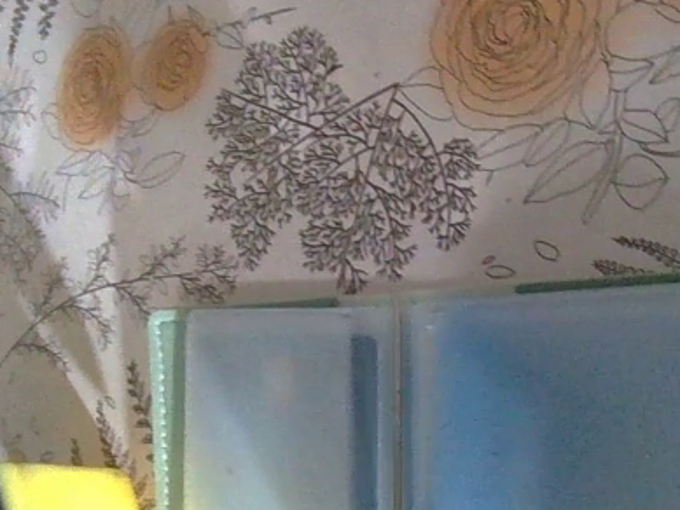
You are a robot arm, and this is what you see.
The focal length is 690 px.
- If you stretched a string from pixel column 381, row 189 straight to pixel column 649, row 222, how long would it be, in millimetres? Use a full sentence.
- The vector from pixel column 381, row 189 to pixel column 649, row 222 has a length of 58 millimetres.
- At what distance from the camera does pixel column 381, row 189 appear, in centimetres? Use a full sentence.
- The z-distance from the camera to pixel column 381, row 189 is 15.3 centimetres.
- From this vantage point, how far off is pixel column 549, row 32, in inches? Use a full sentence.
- The estimated depth of pixel column 549, row 32 from the camera is 5.2 inches.
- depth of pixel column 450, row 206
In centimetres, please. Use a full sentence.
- The z-distance from the camera to pixel column 450, row 206 is 14.2 centimetres.
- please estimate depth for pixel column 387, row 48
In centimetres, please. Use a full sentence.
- The z-distance from the camera to pixel column 387, row 48 is 15.7 centimetres.
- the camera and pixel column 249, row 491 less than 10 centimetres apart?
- Nope.
